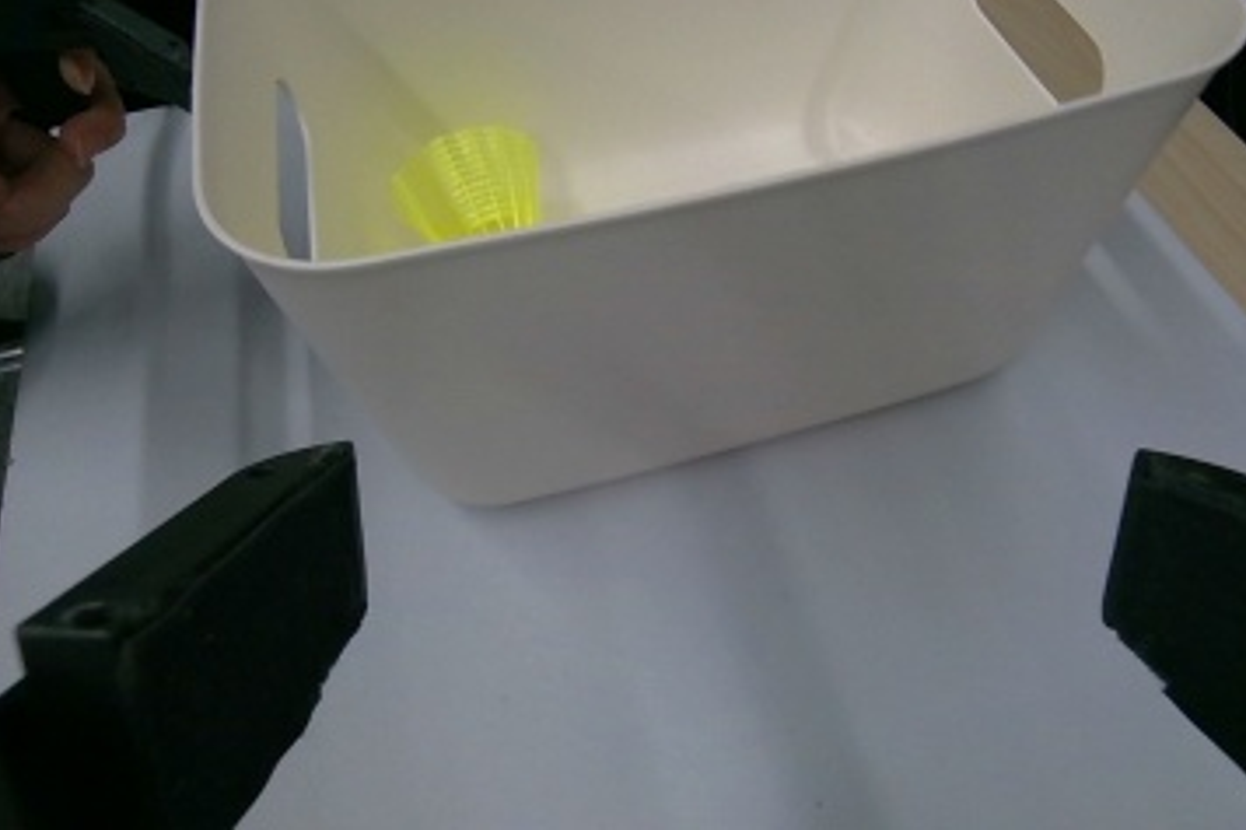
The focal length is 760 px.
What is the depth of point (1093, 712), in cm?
24.2
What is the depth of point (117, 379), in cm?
31.8
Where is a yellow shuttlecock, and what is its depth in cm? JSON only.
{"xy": [463, 187], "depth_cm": 30.1}
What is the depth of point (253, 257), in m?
0.151
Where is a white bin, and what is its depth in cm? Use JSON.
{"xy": [845, 162], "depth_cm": 16.1}
